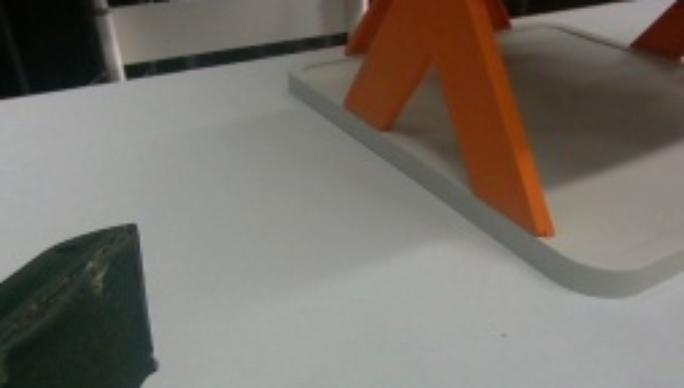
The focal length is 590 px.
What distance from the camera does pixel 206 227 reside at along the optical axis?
9.38 inches

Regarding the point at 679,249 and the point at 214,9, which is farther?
the point at 214,9

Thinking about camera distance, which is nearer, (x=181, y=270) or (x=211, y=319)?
(x=211, y=319)

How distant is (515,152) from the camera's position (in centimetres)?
20.8

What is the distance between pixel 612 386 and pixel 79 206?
8.54 inches

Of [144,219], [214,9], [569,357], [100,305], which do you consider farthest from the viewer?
[214,9]

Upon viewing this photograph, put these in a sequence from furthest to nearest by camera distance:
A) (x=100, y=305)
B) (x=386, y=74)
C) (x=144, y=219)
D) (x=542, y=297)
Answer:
1. (x=386, y=74)
2. (x=144, y=219)
3. (x=542, y=297)
4. (x=100, y=305)

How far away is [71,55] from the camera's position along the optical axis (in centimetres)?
201.6

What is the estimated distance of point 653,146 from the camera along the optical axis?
0.277 metres

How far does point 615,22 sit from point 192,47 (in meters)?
1.378

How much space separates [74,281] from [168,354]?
4.35 inches

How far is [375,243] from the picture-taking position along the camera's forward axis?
0.226m

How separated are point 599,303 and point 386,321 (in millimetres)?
73

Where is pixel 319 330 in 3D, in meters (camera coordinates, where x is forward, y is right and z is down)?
(0.184, -0.007, 0.043)

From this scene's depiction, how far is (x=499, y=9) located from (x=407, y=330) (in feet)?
1.066

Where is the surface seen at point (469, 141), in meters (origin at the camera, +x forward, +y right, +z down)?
(0.226, 0.050, -0.020)

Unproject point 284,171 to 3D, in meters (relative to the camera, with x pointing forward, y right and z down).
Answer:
(0.279, -0.027, -0.010)

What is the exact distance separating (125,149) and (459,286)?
0.620 feet

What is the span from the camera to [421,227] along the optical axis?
0.235 metres

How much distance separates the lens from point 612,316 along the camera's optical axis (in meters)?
0.186

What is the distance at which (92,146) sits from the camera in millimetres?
305

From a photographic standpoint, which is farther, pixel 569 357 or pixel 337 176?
pixel 337 176

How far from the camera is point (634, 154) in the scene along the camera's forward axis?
27.0 centimetres
